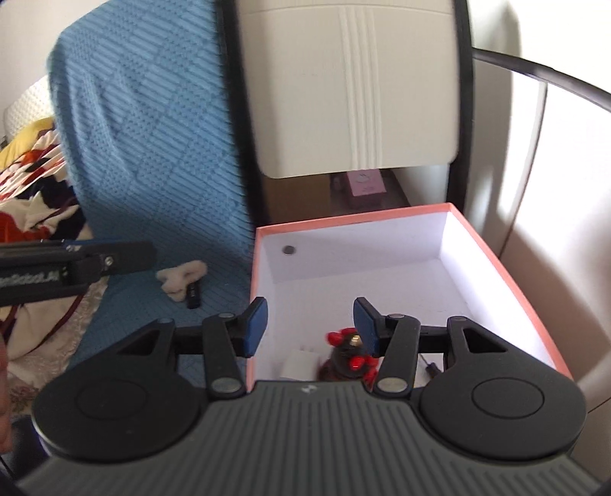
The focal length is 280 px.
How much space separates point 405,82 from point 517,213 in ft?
0.934

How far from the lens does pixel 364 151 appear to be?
0.363 m

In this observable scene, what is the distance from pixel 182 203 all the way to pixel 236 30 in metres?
0.268

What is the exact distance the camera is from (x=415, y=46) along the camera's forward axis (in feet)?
0.946

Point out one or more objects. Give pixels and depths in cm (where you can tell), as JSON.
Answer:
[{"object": "red-and-black horned figurine", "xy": [349, 359], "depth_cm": 25.9}, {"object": "open pink-rimmed white box", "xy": [505, 277], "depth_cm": 26.1}, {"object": "fluffy cream clip", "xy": [179, 277], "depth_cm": 43.8}, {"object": "patterned cloth", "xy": [30, 168]}, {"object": "white charger block", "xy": [299, 364], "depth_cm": 31.2}, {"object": "blue quilted blanket", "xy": [152, 153], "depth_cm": 36.1}]

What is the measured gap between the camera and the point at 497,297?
0.275 m

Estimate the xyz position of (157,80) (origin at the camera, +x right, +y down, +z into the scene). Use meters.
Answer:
(-0.213, -0.220, 0.302)

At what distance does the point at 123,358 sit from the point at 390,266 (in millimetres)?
428

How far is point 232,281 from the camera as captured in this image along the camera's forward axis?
0.466 metres

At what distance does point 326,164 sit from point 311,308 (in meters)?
0.203

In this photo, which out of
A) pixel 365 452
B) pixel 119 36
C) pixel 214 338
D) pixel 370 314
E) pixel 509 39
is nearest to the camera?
pixel 365 452

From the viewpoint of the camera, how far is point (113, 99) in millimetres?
311

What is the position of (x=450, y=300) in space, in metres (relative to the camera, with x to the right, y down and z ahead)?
(0.204, 0.089, 0.374)

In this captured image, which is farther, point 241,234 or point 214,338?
point 241,234

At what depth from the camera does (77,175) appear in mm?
367

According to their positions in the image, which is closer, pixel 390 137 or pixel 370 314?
pixel 370 314

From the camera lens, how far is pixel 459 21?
26.2 cm

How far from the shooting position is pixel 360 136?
13.84 inches
